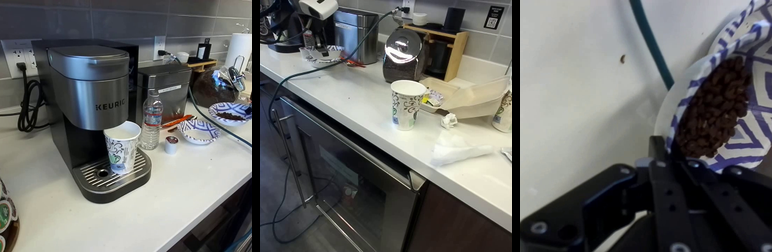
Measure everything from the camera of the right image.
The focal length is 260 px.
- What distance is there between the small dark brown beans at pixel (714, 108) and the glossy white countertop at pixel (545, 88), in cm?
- 13.6 cm.
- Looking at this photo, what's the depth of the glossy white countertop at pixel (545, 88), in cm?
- 20.5 cm.
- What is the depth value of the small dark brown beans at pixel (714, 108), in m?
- 0.206 m.
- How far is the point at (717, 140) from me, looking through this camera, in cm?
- 23.0 cm.
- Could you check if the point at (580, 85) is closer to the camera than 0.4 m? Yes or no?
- Yes.
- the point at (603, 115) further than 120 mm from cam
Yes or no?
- Yes.
